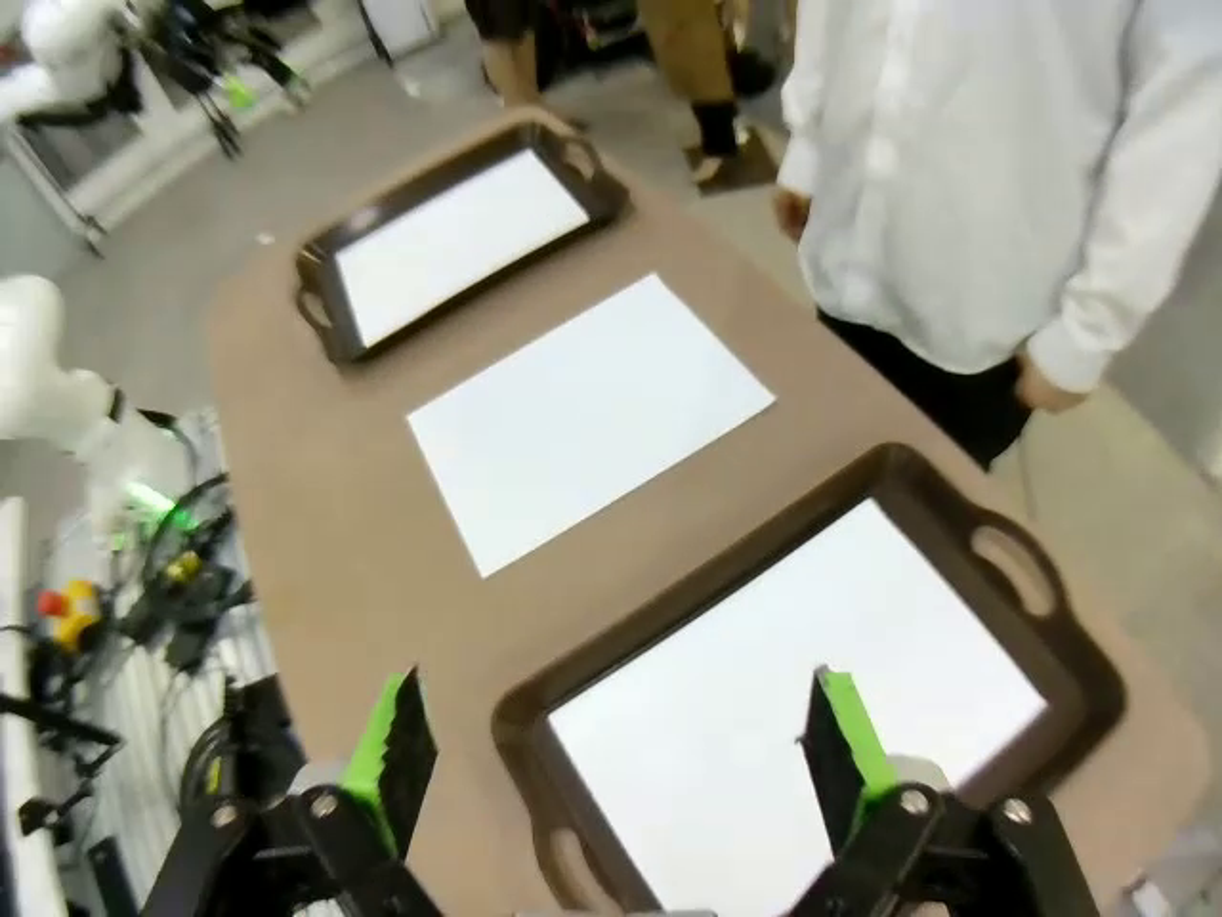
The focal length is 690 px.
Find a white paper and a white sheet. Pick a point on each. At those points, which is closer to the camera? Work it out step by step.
White paper: pixel (604, 402), depth ≈ 62.9 cm
White sheet: pixel (510, 209), depth ≈ 80.8 cm
Comparison: 62.9 < 80.8
Answer: white paper
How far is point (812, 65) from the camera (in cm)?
64.3
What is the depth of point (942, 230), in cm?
57.9
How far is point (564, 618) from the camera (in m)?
0.529
